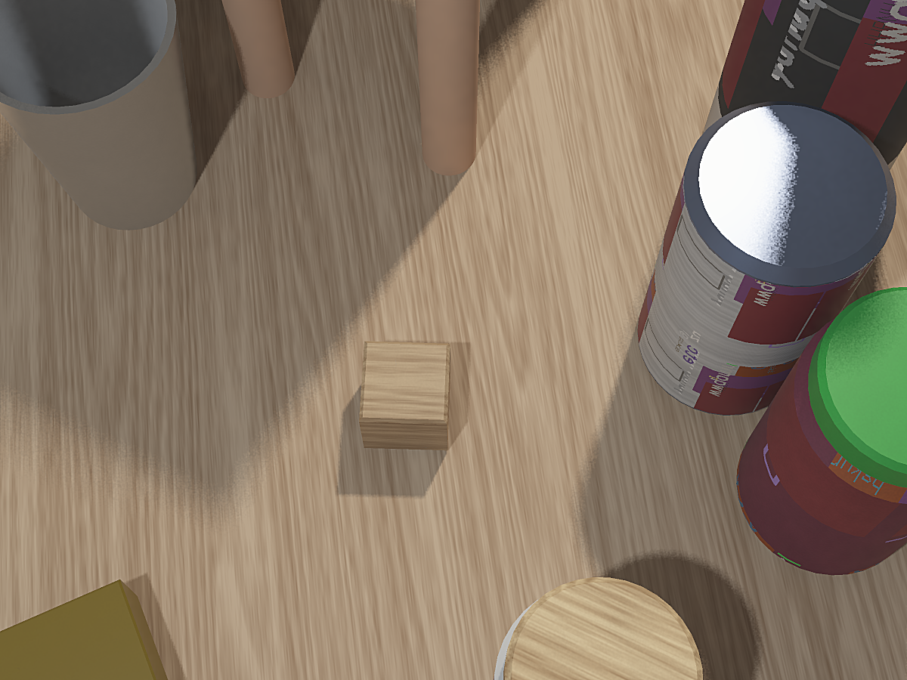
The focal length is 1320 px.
Compute the depth of the can at <761, 251> in camera coordinates.
Options: 81.5 centimeters | 39.8 centimeters | 341.3 centimeters | 166.7 centimeters
Answer: 39.8 centimeters
In three-dimensional space, how far apart are point <342, 600> and point <207, 77>?
Options: 23.6 centimeters | 45.0 centimeters
Answer: 23.6 centimeters
I'd like the distance from the camera to the cube at <405, 395>.
Options: 26.4 centimeters | 47.6 centimeters
Answer: 47.6 centimeters
checking depth order, point <556, 10> or point <168, 519> nearer the camera?
Options: point <168, 519> | point <556, 10>
Answer: point <168, 519>
